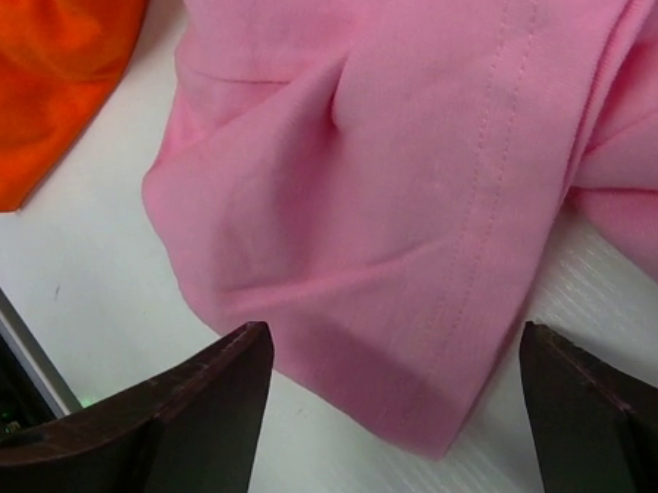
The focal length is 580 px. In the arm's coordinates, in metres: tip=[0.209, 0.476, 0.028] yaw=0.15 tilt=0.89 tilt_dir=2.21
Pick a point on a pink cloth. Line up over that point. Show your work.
Pink cloth: at (406, 74)
Spot straight below the gripper: (423, 323)
Error right in the picture ~ 0.009 m (measured parallel to the ground, though from here the point appears left of the landing spot)
Error up in the picture ~ 0.063 m
Picture right, in the arm's axes = (cos(yaw), sin(yaw)) = (cos(0.15), sin(0.15)) = (0.989, 0.149)
Picture up, in the arm's axes = (-sin(yaw), cos(yaw)) = (-0.149, 0.989)
Move = error right * picture right + error up * picture up = 0.009 * (0.989, 0.149) + 0.063 * (-0.149, 0.989) = (0.000, 0.064) m
New position = tip + move = (0.209, 0.476) + (0.000, 0.064) = (0.209, 0.540) m
Length of the move = sqrt(0.000**2 + 0.064**2) = 0.064 m
Lined up before the move (within 0.02 m)? 0.064 >= 0.02, so no
